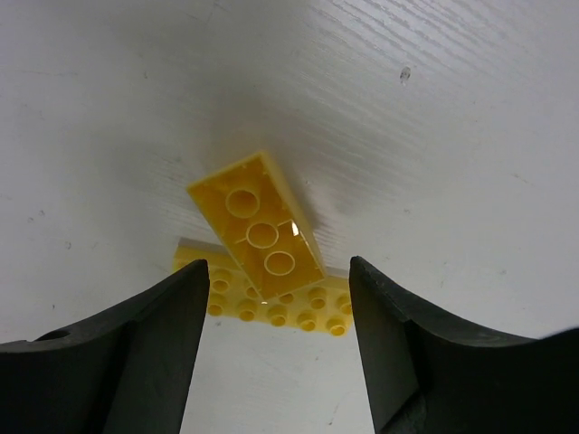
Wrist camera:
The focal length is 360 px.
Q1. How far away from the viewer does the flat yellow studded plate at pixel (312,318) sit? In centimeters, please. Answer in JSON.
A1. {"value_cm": 17.8}

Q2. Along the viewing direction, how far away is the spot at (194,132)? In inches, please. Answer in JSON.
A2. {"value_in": 5.6}

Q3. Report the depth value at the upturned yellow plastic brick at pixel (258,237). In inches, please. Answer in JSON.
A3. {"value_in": 5.6}

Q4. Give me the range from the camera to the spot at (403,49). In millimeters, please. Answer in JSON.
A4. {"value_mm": 130}

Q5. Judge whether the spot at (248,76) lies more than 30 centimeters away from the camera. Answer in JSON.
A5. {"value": false}

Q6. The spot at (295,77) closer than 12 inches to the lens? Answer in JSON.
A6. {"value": true}

